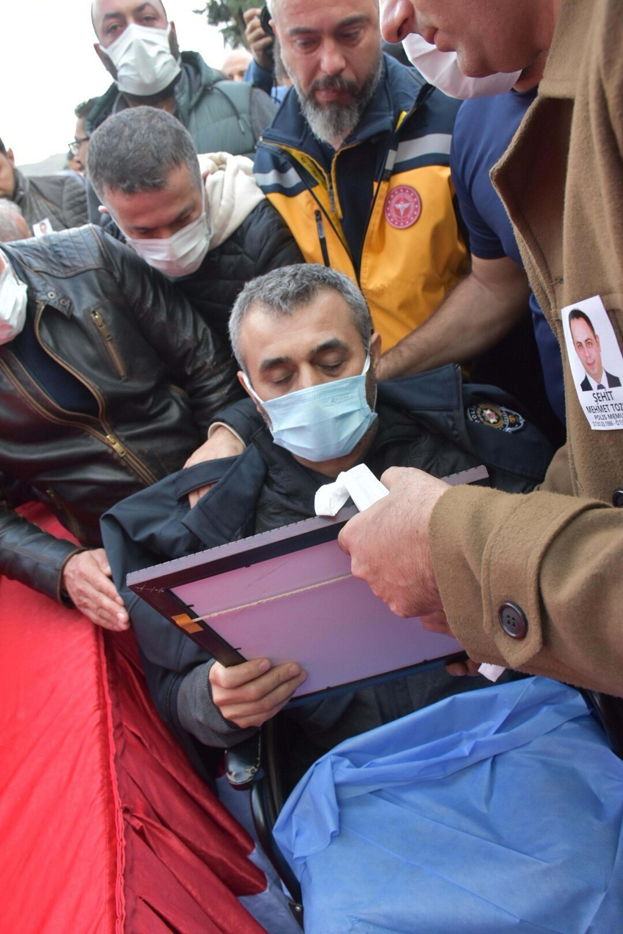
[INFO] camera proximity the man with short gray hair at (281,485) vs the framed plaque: the framed plaque
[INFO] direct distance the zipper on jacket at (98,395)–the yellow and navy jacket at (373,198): 53 centimeters
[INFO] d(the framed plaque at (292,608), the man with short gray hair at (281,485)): 26 centimeters
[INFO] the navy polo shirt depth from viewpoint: 111 centimeters
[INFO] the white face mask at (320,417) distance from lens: 98 centimeters
